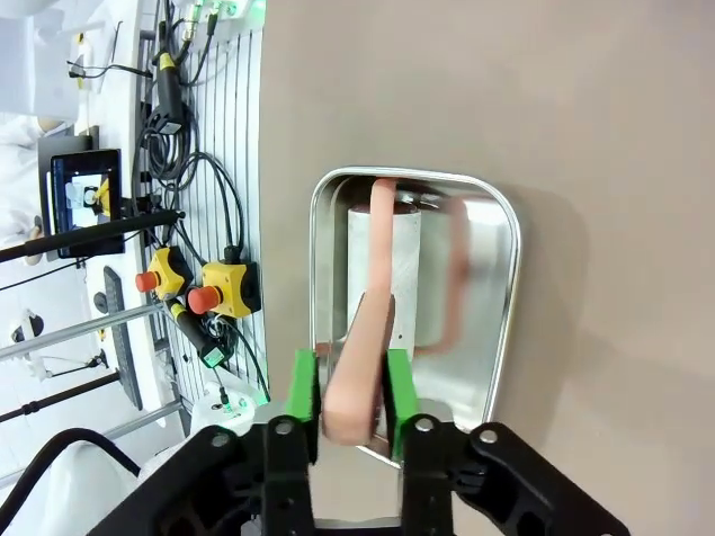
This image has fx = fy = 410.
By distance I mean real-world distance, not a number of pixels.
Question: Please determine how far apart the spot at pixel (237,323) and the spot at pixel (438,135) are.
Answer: 54.3 cm.

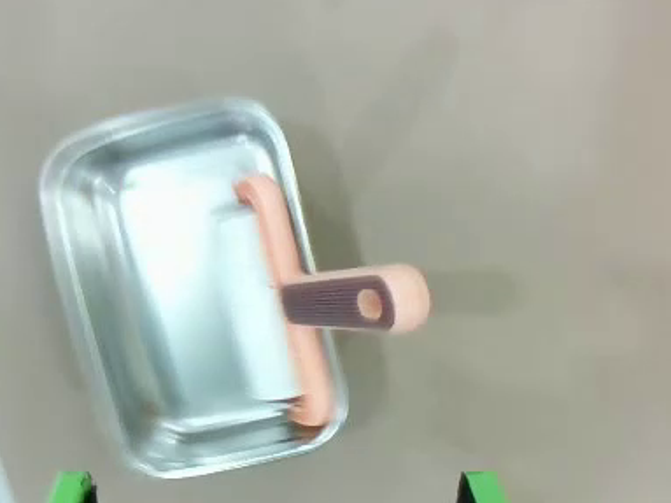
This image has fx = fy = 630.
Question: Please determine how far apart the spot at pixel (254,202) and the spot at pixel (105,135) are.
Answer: 8.7 cm.

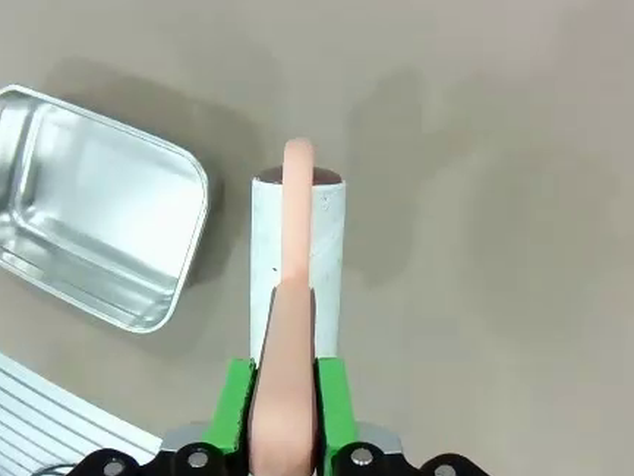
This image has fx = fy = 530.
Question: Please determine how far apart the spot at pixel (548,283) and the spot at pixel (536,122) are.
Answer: 11.1 cm.

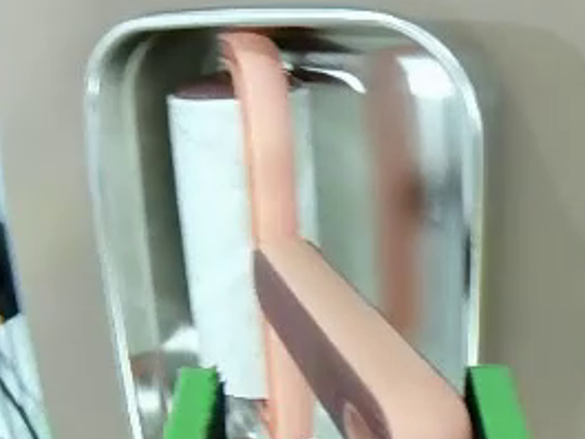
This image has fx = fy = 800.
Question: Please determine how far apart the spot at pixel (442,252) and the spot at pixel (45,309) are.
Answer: 20.9 cm.

